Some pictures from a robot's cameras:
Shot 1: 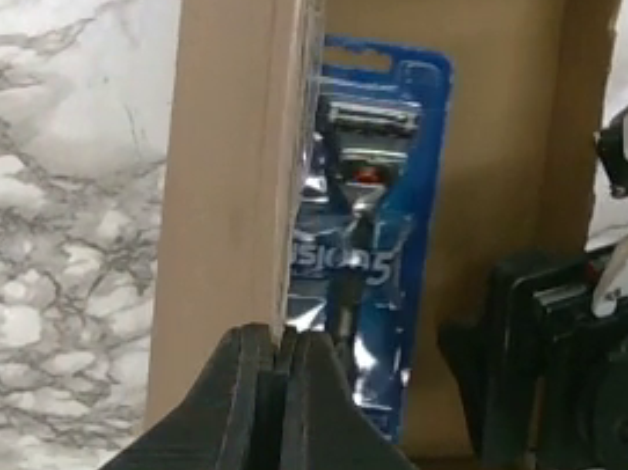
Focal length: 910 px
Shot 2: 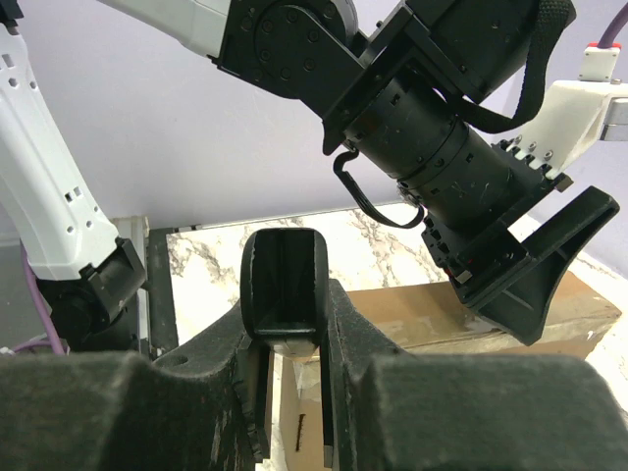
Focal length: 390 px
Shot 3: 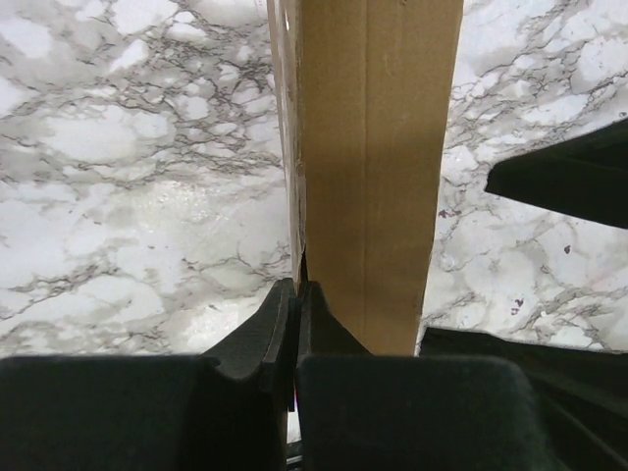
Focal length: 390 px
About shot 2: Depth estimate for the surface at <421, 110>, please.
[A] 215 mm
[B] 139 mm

A

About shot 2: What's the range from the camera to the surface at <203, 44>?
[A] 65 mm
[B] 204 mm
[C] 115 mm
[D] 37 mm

B

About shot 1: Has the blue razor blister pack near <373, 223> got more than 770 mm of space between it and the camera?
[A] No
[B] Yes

A

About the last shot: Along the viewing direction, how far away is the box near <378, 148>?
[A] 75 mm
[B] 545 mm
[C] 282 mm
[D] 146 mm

D

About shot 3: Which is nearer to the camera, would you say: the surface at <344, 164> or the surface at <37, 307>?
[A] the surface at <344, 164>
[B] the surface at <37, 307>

A

